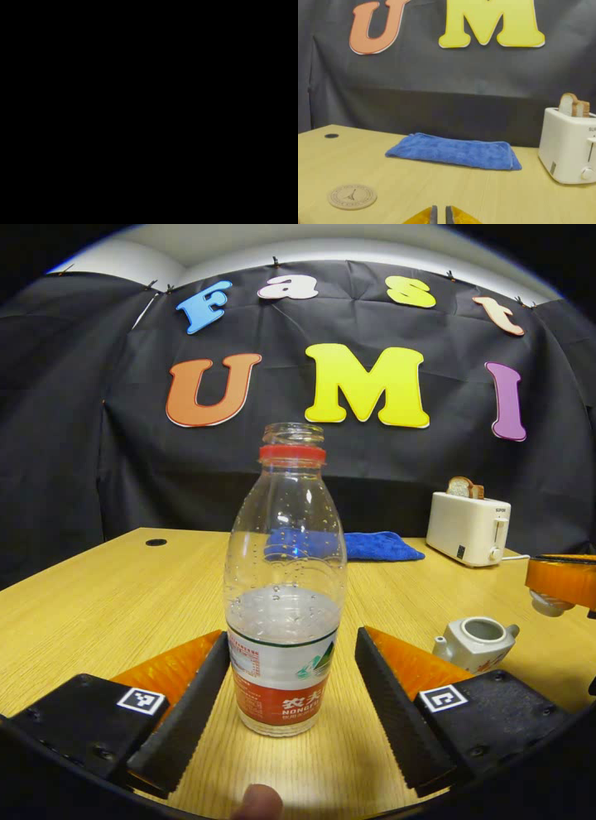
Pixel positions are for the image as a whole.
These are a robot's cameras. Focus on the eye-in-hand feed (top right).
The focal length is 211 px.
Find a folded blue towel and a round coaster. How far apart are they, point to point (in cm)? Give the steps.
Folded blue towel: at (452, 150), depth ≈ 58.3 cm
Round coaster: at (352, 196), depth ≈ 34.1 cm
Offset in the image plane ≈ 20.5 cm
Depth offset = 58.3 − 34.1 = 24.2 cm
Distance = √(offset in the image plane² + depth offset²) = √(20.5² + 24.2²) = 31.7 cm
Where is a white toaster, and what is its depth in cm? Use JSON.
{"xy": [575, 145], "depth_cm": 37.1}
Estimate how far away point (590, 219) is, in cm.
25.7
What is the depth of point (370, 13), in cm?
82.0
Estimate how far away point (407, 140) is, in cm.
66.9
